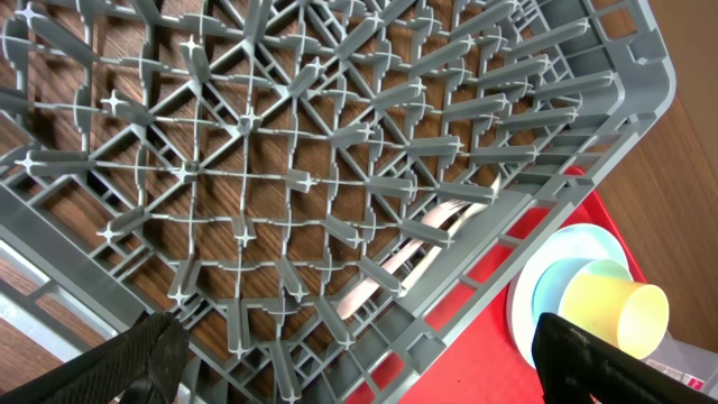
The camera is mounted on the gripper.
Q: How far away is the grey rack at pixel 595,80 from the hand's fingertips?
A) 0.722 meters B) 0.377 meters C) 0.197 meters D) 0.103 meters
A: B
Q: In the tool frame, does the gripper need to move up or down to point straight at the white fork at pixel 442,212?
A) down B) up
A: A
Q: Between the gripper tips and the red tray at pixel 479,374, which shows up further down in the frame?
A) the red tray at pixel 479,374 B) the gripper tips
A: A
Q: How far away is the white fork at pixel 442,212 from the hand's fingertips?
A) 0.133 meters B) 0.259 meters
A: B
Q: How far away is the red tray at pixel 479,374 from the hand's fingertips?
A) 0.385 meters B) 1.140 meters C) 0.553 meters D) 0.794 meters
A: A
